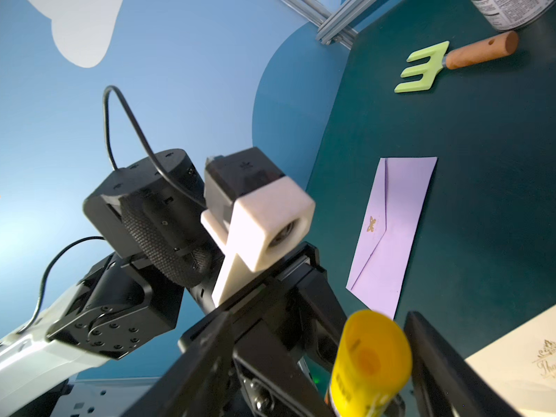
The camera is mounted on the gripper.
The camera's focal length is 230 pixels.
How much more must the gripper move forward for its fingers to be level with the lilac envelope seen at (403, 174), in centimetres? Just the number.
27.4
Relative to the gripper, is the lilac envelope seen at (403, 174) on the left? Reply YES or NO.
NO
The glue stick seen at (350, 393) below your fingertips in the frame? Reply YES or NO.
YES
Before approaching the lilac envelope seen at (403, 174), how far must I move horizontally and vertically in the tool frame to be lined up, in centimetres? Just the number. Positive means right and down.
(13.3, 4.7)
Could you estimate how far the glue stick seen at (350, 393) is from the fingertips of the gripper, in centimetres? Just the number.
2.1
